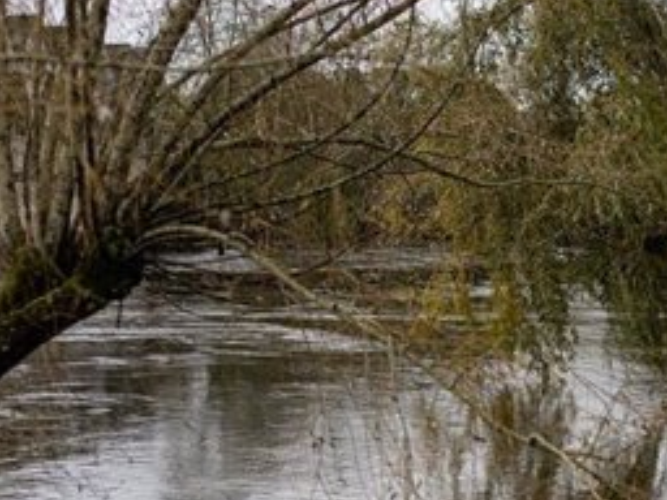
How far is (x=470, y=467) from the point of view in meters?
15.3

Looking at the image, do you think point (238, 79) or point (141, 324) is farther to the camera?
point (141, 324)

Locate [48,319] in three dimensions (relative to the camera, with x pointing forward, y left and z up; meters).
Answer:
(6.86, 1.20, -0.29)

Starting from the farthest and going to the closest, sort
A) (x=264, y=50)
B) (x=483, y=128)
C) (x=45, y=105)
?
1. (x=483, y=128)
2. (x=264, y=50)
3. (x=45, y=105)

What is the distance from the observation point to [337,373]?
68.3 feet

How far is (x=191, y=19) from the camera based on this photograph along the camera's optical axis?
683cm

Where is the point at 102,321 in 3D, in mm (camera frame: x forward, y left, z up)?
(31424, 4424, -1373)

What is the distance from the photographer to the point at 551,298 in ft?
48.8

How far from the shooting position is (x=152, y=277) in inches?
287

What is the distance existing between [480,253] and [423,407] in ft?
27.0

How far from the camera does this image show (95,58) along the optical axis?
623 centimetres

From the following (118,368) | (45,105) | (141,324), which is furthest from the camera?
(141,324)

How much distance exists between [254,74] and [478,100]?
7.52 feet

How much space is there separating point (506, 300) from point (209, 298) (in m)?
7.85

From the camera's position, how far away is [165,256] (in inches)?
289

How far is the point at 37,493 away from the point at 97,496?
599 millimetres

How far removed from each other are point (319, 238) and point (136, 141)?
160 centimetres

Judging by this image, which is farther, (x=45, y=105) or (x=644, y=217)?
(x=644, y=217)

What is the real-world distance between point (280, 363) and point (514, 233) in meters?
10.3

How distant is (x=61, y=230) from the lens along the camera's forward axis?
22.2ft

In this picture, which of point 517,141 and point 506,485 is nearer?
point 517,141

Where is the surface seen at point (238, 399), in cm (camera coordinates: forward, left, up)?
(2075, 120, -189)

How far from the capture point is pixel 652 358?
14.5 meters
